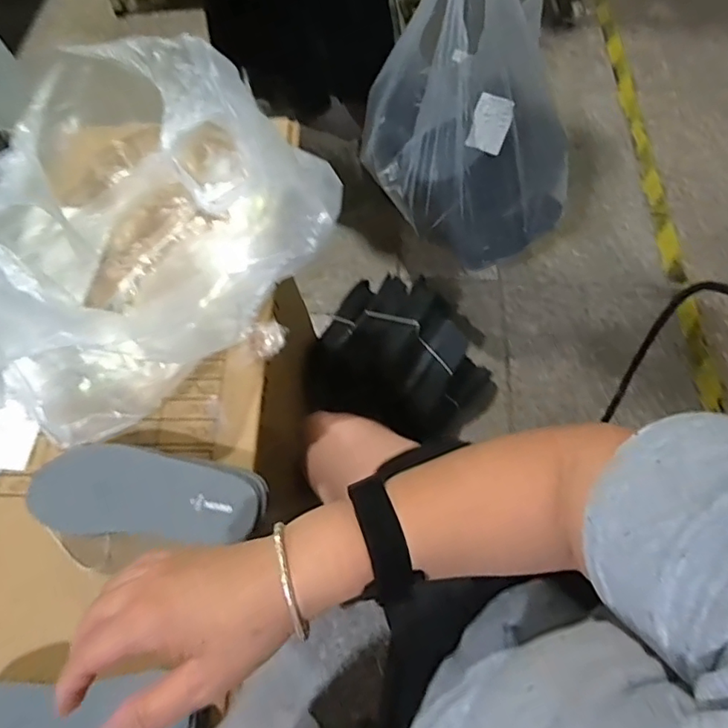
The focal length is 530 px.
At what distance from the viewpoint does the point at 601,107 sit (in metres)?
1.383

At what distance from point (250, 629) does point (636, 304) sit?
116.6 cm

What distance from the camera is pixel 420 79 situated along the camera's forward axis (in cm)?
80.1

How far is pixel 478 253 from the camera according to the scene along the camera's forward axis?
0.927 metres

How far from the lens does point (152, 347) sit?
44.9 cm

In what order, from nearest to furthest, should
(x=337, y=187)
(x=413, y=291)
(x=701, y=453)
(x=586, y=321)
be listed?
(x=701, y=453) < (x=337, y=187) < (x=413, y=291) < (x=586, y=321)

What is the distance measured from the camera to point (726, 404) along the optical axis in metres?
1.123

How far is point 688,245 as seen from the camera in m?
1.261

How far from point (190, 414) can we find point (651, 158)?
136.1cm

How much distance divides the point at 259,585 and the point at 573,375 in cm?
99.4

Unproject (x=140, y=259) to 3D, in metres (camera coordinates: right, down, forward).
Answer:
(-0.256, -0.122, 0.591)

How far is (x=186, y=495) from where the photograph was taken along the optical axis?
468 mm

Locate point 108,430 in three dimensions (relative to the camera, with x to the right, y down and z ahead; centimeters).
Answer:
(-25.3, 6.1, 53.8)

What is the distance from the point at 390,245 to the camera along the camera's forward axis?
1254 mm

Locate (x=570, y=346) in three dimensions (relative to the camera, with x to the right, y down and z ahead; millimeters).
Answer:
(452, -48, 1171)

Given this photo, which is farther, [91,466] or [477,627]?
[91,466]

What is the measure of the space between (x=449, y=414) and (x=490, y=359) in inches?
7.58

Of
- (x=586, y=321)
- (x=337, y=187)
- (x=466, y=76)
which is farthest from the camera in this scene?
(x=586, y=321)

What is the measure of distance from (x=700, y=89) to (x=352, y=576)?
177.2 centimetres

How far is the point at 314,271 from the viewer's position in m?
1.248

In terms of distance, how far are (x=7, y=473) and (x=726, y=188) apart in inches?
62.62

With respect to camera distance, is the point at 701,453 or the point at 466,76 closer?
the point at 701,453

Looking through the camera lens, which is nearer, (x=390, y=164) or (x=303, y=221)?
(x=303, y=221)
